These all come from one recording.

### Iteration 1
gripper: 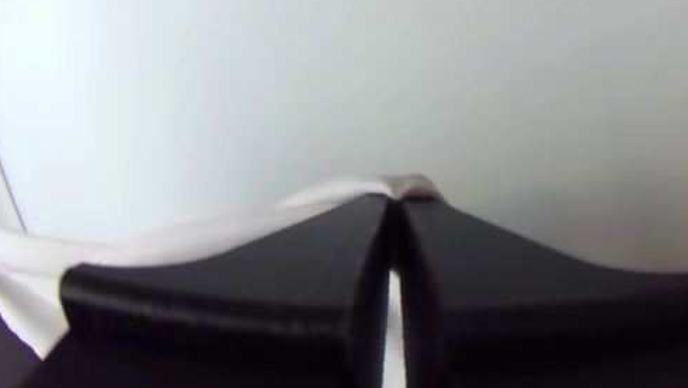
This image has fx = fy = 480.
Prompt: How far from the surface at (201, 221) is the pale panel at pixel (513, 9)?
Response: 0.490 meters.

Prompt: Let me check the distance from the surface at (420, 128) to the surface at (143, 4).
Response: 0.397 meters.

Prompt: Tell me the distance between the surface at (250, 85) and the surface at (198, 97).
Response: 0.087 meters.

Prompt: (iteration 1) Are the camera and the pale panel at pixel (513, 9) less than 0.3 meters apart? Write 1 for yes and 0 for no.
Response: 0

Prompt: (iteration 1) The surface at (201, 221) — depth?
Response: 0.664 meters.


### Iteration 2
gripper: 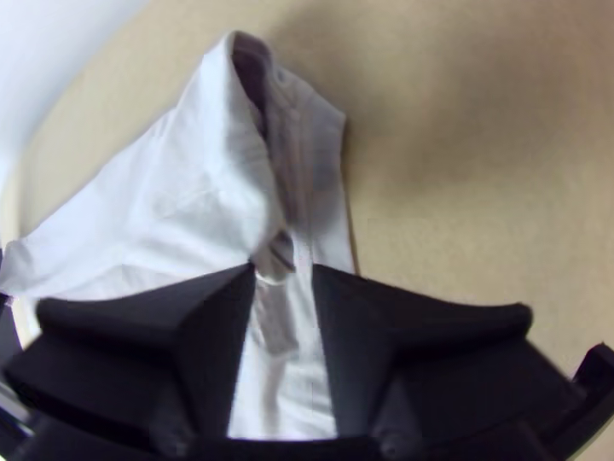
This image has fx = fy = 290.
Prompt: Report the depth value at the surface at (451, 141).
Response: 0.121 meters.


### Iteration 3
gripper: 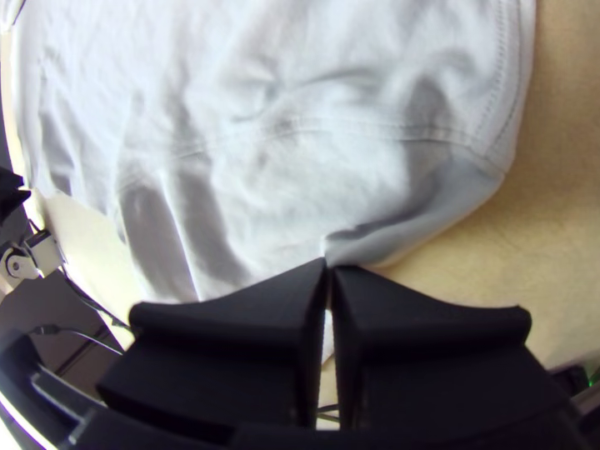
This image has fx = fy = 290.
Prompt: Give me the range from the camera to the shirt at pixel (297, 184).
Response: 0.106 meters.

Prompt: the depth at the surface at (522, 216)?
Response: 0.085 meters.

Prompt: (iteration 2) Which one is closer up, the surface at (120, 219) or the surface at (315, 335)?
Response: The surface at (315, 335).

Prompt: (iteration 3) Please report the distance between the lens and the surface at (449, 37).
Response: 0.064 meters.

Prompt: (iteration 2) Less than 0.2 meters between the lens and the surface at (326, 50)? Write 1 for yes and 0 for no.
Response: 1

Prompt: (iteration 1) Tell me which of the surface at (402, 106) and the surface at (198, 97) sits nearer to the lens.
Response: The surface at (402, 106).

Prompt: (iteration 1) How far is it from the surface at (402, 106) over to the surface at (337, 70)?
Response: 0.078 meters.

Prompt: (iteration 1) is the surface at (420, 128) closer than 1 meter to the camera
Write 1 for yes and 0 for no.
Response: 1

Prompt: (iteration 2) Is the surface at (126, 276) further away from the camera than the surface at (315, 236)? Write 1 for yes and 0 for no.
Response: 1

